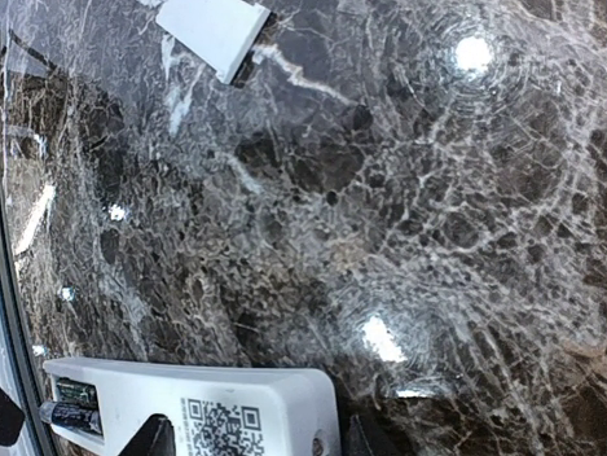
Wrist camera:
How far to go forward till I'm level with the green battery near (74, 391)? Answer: 4.9 cm
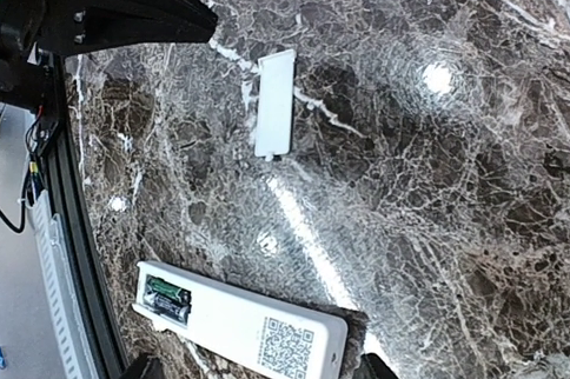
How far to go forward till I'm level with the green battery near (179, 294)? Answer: 11.1 cm
